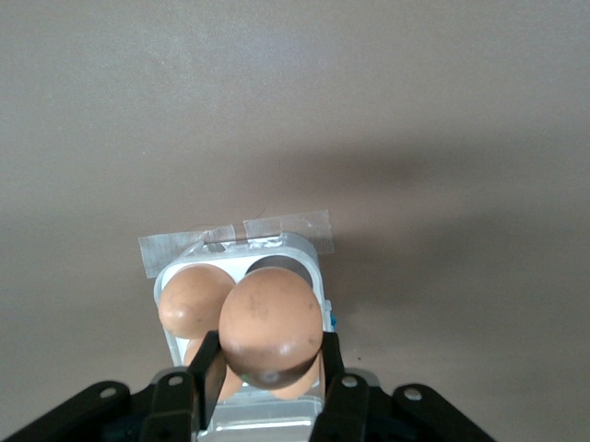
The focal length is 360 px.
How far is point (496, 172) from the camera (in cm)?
22.0
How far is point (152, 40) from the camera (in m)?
0.206
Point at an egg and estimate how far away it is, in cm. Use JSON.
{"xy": [271, 331], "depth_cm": 13.3}
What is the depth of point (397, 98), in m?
0.210
